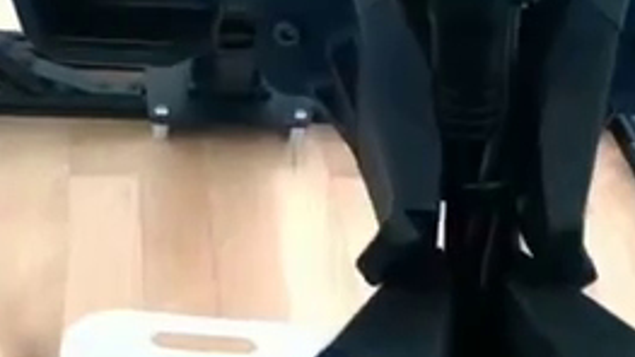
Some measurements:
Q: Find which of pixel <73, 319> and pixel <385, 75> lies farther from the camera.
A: Pixel <73, 319>.
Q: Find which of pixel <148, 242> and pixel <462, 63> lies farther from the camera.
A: Pixel <148, 242>.
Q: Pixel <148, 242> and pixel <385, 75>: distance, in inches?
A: 18.1in.
